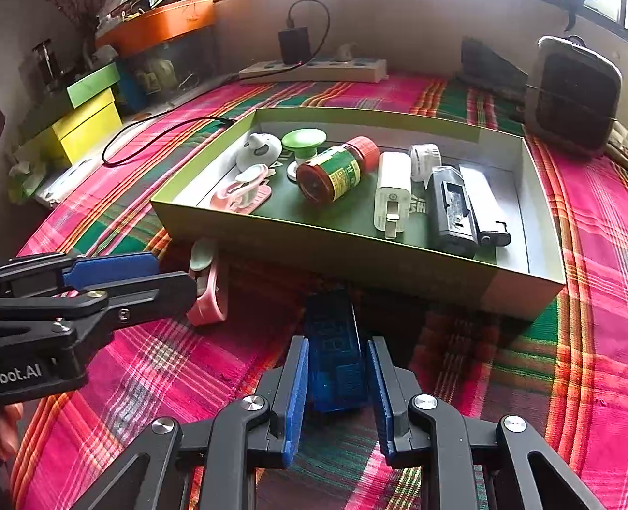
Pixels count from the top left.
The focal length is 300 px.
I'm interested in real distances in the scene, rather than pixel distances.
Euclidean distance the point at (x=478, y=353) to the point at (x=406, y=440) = 7.7 cm
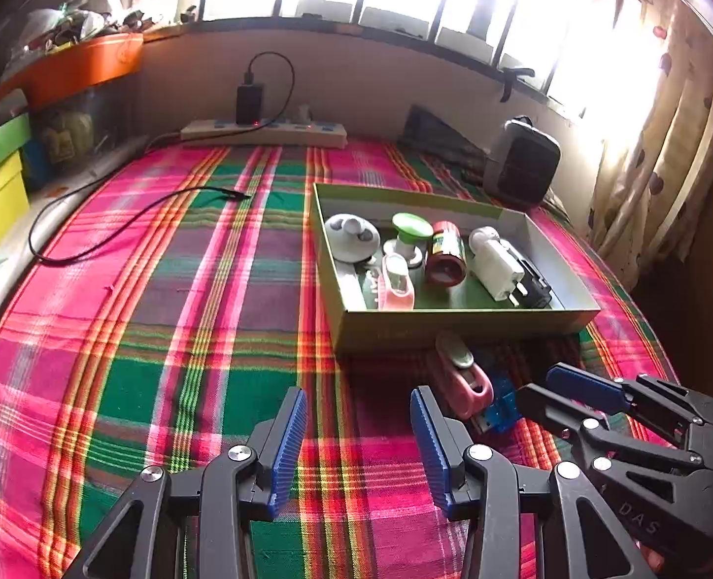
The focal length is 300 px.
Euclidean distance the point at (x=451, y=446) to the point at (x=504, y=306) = 18.2 cm
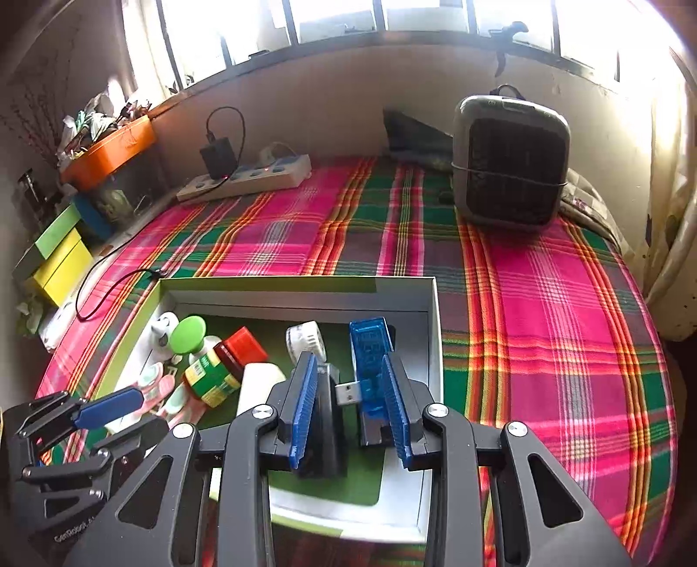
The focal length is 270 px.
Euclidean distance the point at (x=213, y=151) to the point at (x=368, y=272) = 34.2 cm
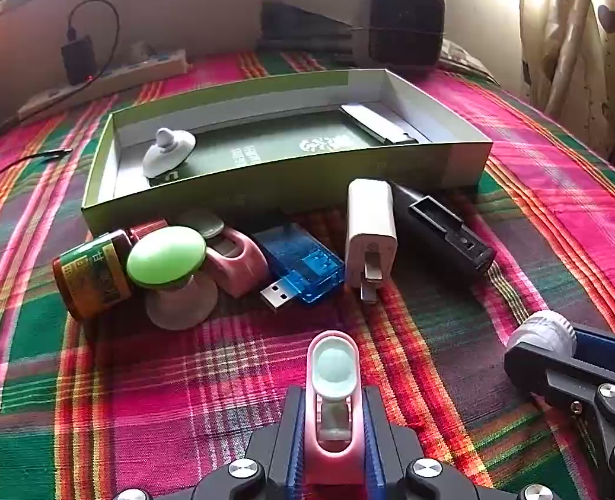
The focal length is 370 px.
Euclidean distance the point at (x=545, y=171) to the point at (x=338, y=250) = 21.5 cm
